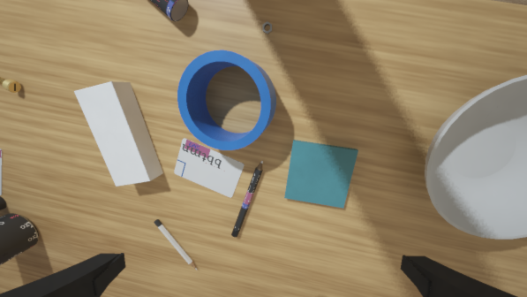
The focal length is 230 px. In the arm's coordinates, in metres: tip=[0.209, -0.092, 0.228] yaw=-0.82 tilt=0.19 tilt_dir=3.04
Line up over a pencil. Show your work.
Pencil: at (247, 200)
Where the gripper would land: (290, 144)
Offset right in the image ≈ -0.053 m
Offset up in the image ≈ -0.076 m
Image right, in the arm's axes = (cos(yaw), sin(yaw)) = (cos(-0.82), sin(-0.82)) = (0.682, -0.731)
Image up, in the arm's axes = (-sin(yaw), cos(yaw)) = (0.731, 0.682)
Move = offset right × image right + offset up × image up = -0.053 × (0.682, -0.731) + (-0.076) × (0.731, 0.682) = (-0.092, -0.013) m
New position = tip + move = (0.209, -0.092) + (-0.092, -0.013) = (0.117, -0.105) m
Length of the move = √((-0.092)² + (-0.013)²) = 0.093 m
Lined up already (within 0.02 m)? 0.093 ≥ 0.02, so no
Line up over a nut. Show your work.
Nut: at (267, 24)
Where the gripper would land: (290, 144)
Offset right in the image ≈ -0.031 m
Offset up in the image ≈ 0.126 m
Image right, in the arm's axes = (cos(yaw), sin(yaw)) = (cos(-0.82), sin(-0.82)) = (0.682, -0.731)
Image up, in the arm's axes = (-sin(yaw), cos(yaw)) = (0.731, 0.682)
Move = offset right × image right + offset up × image up = -0.031 × (0.682, -0.731) + 0.126 × (0.731, 0.682) = (0.071, 0.109) m
New position = tip + move = (0.209, -0.092) + (0.071, 0.109) = (0.280, 0.017) m
Length of the move = √(0.071² + 0.109²) = 0.130 m
Lined up already (within 0.02 m)? 0.130 ≥ 0.02, so no
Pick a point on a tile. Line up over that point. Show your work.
Tile: at (319, 173)
Where the gripper would land: (290, 144)
Offset right in the image ≈ 0.037 m
Offset up in the image ≈ -0.032 m
Image right, in the arm's axes = (cos(yaw), sin(yaw)) = (cos(-0.82), sin(-0.82)) = (0.682, -0.731)
Image up, in the arm's axes = (-sin(yaw), cos(yaw)) = (0.731, 0.682)
Move = offset right × image right + offset up × image up = 0.037 × (0.682, -0.731) + (-0.032) × (0.731, 0.682) = (0.002, -0.049) m
New position = tip + move = (0.209, -0.092) + (0.002, -0.049) = (0.211, -0.141) m
Length of the move = √(0.002² + (-0.049)²) = 0.049 m
Lined up already (within 0.02 m)? 0.049 ≥ 0.02, so no
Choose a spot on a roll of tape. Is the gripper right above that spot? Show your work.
Roll of tape: at (198, 104)
Where the gripper would land: (290, 144)
Offset right in the image ≈ -0.105 m
Offset up in the image ≈ 0.044 m
Image right, in the arm's axes = (cos(yaw), sin(yaw)) = (cos(-0.82), sin(-0.82)) = (0.682, -0.731)
Image up, in the arm's axes = (-sin(yaw), cos(yaw)) = (0.731, 0.682)
Move = offset right × image right + offset up × image up = -0.105 × (0.682, -0.731) + 0.044 × (0.731, 0.682) = (-0.039, 0.107) m
New position = tip + move = (0.209, -0.092) + (-0.039, 0.107) = (0.170, 0.015) m
Length of the move = √((-0.039)² + 0.107²) = 0.114 m
Lined up (within 0.02 m)? 0.114 ≥ 0.02, so no
